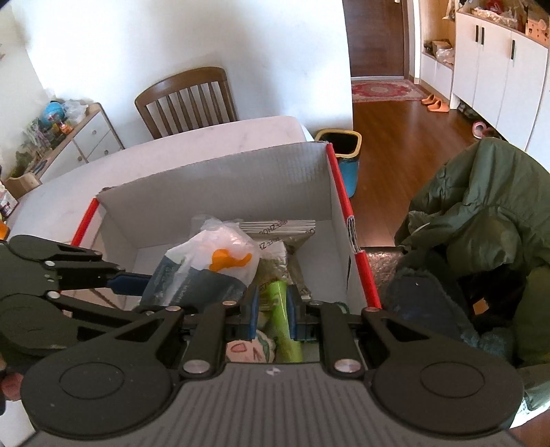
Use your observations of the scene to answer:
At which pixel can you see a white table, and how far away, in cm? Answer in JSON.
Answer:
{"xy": [206, 141], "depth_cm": 49.0}

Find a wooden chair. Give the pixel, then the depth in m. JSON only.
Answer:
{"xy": [187, 100], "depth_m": 1.033}

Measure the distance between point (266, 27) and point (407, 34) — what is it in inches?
84.08

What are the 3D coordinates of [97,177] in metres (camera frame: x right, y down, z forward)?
(-0.439, -0.131, 0.528)

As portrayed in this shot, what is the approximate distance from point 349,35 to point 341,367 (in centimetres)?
288.6

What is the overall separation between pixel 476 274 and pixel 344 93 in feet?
3.40

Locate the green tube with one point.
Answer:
[284, 322]

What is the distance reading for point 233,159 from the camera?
0.24m

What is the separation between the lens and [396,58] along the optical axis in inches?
83.87

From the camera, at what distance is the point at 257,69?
3.342 ft

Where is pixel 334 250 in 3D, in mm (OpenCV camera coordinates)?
(68, 22, 274)

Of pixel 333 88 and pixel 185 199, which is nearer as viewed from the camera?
pixel 185 199

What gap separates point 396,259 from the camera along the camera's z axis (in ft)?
1.80

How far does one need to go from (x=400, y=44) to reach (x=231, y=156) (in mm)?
2978

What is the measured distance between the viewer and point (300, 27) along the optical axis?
0.85 meters

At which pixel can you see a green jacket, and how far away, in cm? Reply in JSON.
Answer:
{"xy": [481, 213], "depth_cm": 36.2}

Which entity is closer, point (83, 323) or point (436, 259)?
point (83, 323)

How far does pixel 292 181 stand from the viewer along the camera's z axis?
0.26 meters

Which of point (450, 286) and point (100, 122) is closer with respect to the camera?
point (450, 286)

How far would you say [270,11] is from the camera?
2.597 ft

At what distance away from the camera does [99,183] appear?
0.51 metres
